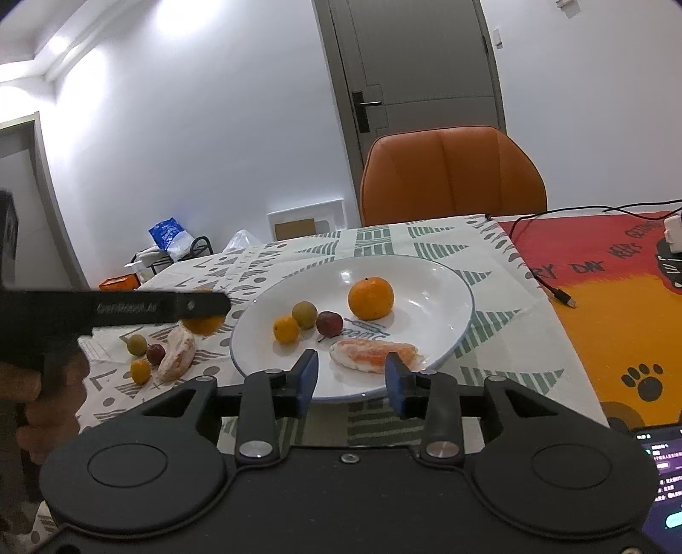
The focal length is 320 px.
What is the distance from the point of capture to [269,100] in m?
1.530

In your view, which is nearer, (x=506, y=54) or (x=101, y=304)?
(x=101, y=304)

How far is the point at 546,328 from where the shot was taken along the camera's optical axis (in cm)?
22.0

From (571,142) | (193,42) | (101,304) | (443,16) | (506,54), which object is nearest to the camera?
(101,304)

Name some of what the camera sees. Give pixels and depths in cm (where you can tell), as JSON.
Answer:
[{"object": "peeled orange segment", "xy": [373, 356], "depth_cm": 22.5}, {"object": "white ceramic plate", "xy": [448, 323]}]

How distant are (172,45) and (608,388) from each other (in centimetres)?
237.5

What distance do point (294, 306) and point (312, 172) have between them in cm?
153.9

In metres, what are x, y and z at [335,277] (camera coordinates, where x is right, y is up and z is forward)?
(-0.016, 0.004, 0.344)

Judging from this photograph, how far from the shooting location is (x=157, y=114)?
158.8 cm

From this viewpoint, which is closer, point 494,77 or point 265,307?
point 265,307

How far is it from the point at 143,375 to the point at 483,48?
75.37 inches

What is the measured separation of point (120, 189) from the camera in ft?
6.082

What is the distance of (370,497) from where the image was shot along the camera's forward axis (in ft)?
0.146

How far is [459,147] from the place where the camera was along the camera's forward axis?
742mm

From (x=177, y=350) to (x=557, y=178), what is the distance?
1371 mm

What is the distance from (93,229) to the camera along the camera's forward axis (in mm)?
2034

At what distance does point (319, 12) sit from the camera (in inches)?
49.73

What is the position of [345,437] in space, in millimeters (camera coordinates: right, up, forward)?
(-3, -103, 193)
